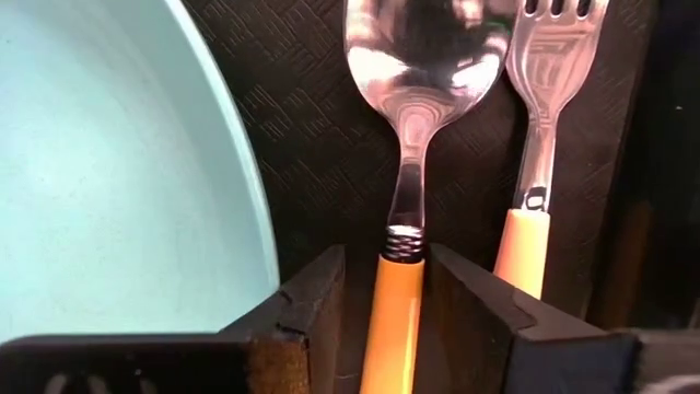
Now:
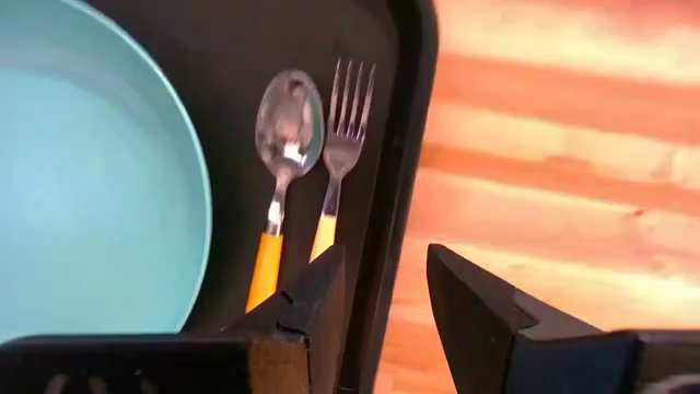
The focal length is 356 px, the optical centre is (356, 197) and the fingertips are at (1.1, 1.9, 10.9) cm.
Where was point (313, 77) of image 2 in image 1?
out of view
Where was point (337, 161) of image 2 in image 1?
[541, 80]
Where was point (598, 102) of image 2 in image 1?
out of view
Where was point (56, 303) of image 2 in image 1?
out of view
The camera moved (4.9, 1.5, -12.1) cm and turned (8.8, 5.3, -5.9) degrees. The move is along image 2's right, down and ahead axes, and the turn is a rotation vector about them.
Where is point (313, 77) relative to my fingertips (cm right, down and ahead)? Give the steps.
In image 1: out of view, so can't triangulate
Depth by eye ≈ 22.2 cm
Right of the camera = (x - centre x) * depth / focal length = (313 - 356) * 22.2 / 356 = -2.7 cm
Down from the camera = (y - centre y) * depth / focal length = (77 - 197) * 22.2 / 356 = -7.5 cm
Offset = (right, down, depth) - fingertips = (-2.7, -7.5, 22.2) - (1.1, 1.9, 10.9) = (-3.8, -9.4, 11.3) cm
Between the fingers? no
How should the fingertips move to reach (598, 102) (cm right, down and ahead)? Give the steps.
In image 1: out of view, so can't triangulate
Depth by eye ≈ 22.0 cm
Right of the camera = (x - centre x) * depth / focal length = (598 - 356) * 22.0 / 356 = 15.0 cm
Down from the camera = (y - centre y) * depth / focal length = (102 - 197) * 22.0 / 356 = -5.9 cm
Offset = (right, down, depth) - fingertips = (15.0, -5.9, 22.0) - (1.1, 1.9, 10.9) = (13.9, -7.8, 11.1) cm
Between the fingers? no
